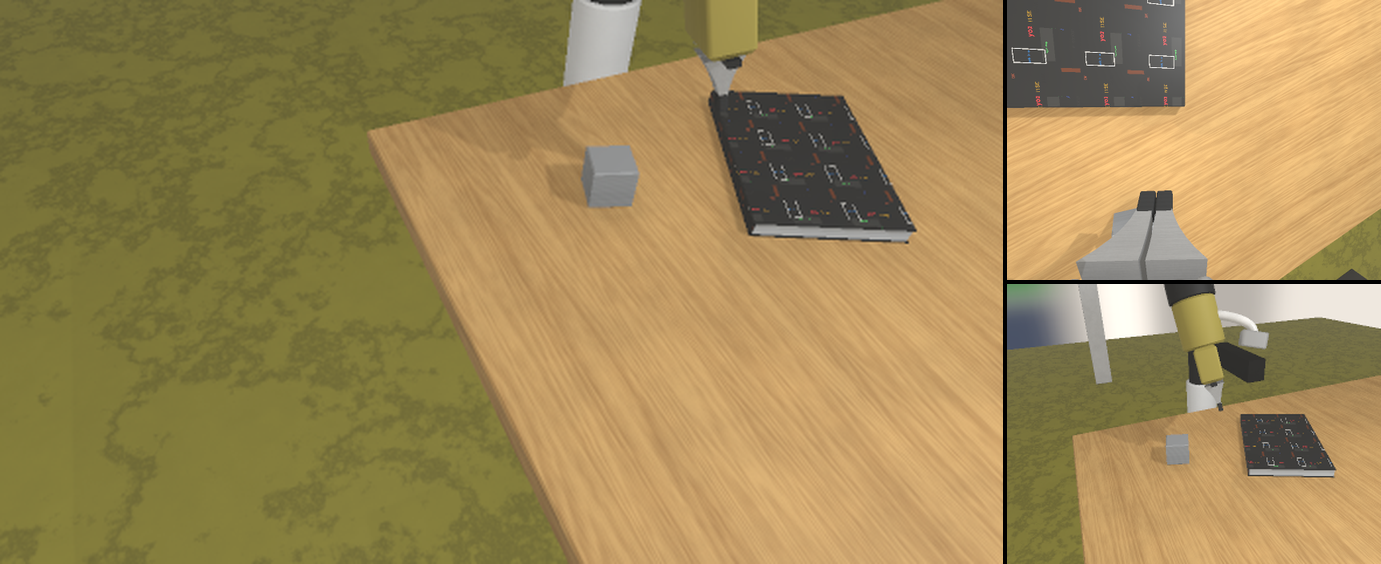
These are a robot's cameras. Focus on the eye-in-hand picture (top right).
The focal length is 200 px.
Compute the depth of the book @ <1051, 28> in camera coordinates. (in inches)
~5.8 in.
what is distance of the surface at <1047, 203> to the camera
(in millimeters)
~179 mm.
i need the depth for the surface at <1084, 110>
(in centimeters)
~17.9 cm.
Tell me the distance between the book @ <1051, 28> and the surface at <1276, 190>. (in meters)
~0.288 m.
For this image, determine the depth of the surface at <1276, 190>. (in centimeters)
~26.6 cm.
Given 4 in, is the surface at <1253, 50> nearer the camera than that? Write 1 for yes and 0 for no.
0
